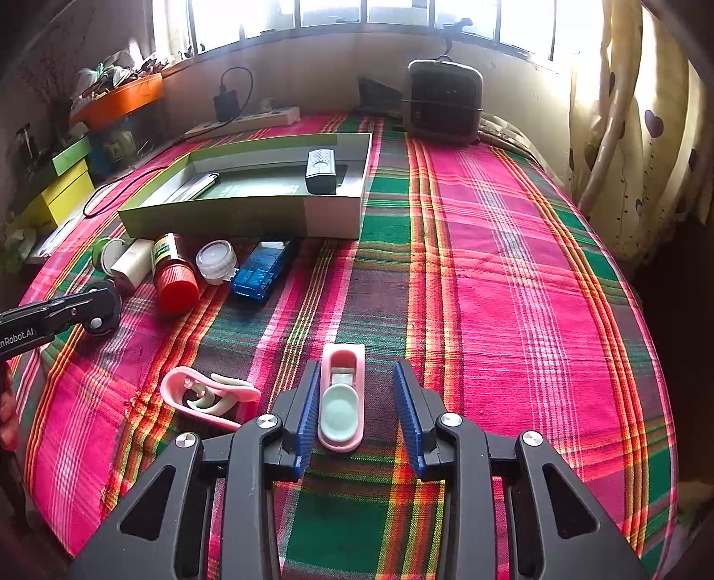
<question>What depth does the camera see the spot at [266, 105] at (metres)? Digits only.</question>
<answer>0.443</answer>
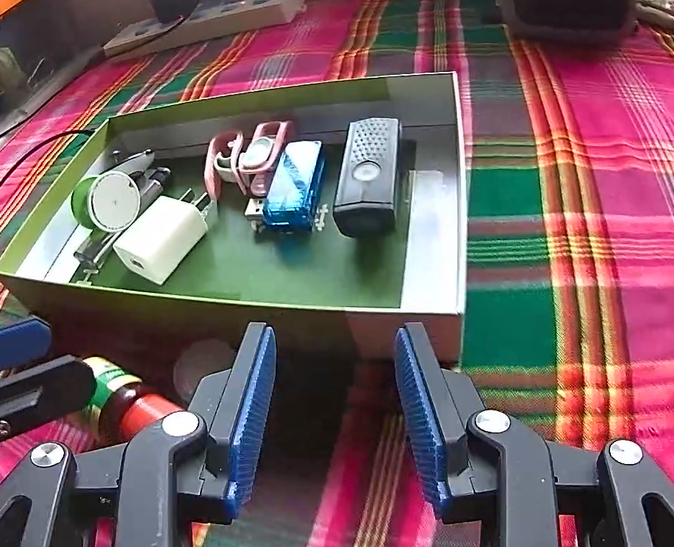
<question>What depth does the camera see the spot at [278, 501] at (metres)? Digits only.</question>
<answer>0.144</answer>
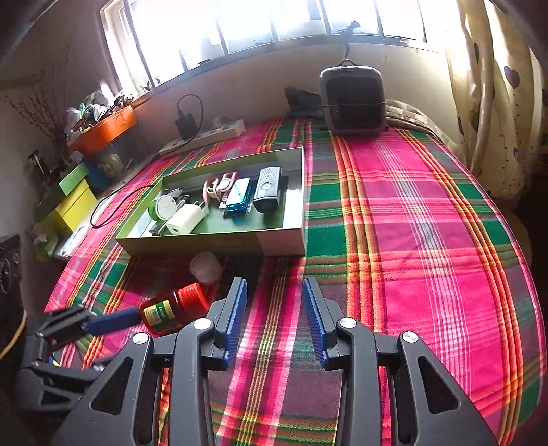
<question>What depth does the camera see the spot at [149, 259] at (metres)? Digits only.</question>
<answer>0.234</answer>
